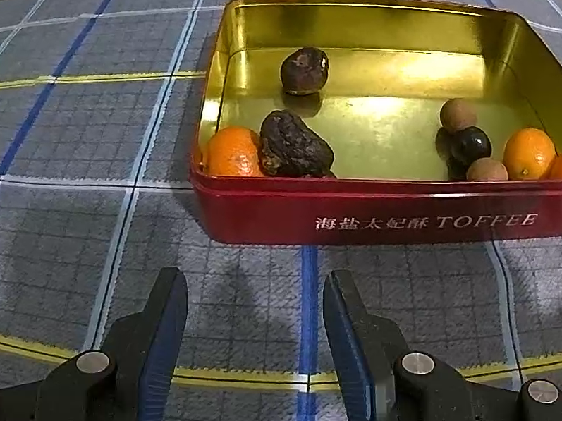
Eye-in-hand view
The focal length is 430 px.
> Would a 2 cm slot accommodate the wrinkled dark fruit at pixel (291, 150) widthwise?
No.
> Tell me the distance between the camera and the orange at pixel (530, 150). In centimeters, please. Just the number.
21.4
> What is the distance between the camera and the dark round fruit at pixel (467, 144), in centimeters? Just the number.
23.4
